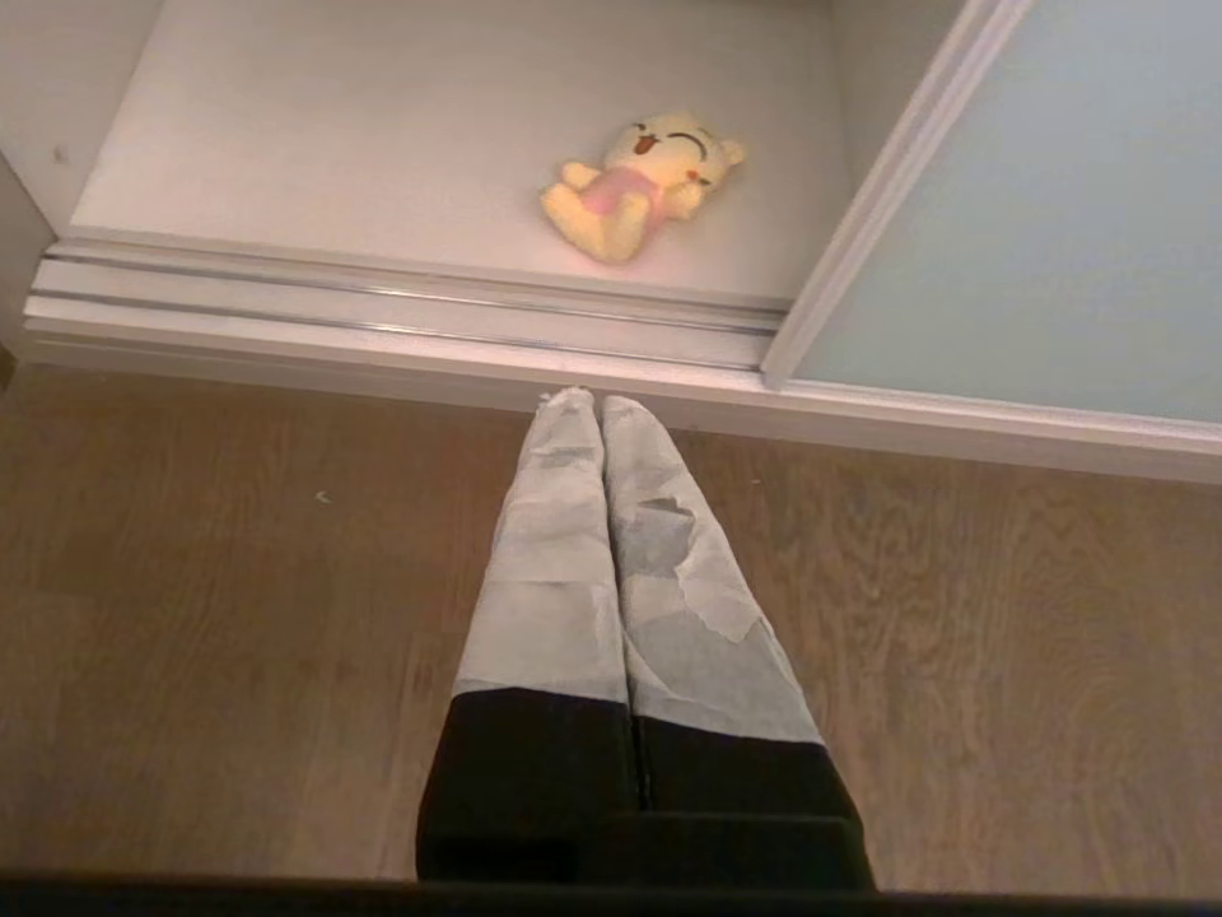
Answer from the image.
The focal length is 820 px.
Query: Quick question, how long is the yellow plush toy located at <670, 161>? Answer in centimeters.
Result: 16.3 cm, roughly.
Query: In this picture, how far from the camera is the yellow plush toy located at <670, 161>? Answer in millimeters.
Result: About 737 mm from the camera.
